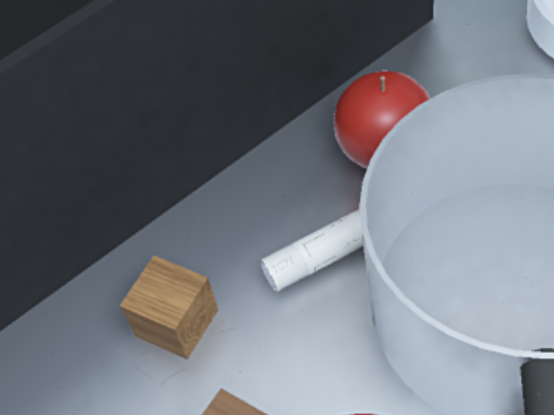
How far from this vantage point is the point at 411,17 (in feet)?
2.22

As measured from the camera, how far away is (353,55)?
65.9cm

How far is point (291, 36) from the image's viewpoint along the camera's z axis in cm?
60.2

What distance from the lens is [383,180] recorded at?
0.53 meters

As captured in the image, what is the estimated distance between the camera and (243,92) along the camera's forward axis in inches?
23.80

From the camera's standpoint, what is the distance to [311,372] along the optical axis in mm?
547

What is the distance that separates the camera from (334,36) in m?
0.63

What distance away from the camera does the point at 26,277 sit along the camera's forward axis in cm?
57.3

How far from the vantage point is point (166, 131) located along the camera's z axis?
578mm
